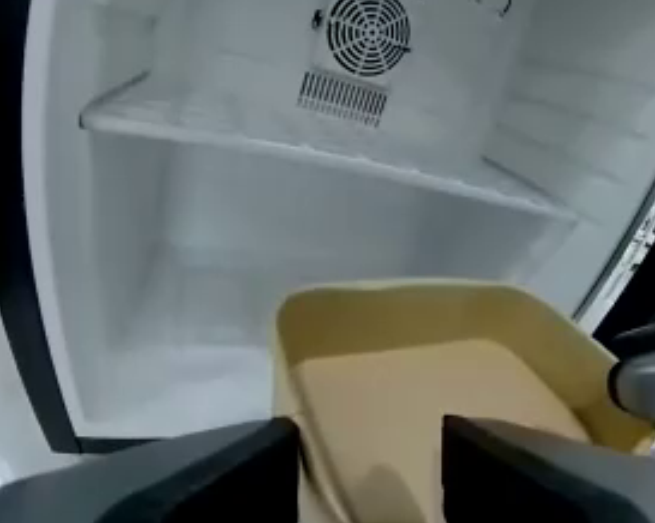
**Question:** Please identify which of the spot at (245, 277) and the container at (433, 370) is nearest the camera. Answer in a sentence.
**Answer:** The container at (433, 370) is closest.

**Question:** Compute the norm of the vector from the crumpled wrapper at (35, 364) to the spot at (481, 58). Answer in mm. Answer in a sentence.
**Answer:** I don't see any crumpled wrapper in this image.

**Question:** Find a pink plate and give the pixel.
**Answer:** I can't tell, because I don't see any pink plate.

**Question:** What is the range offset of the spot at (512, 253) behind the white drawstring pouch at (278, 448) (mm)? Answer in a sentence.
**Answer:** I can't see the white drawstring pouch here.

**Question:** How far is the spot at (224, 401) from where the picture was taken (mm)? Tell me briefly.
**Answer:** Somewhere near 239 mm.

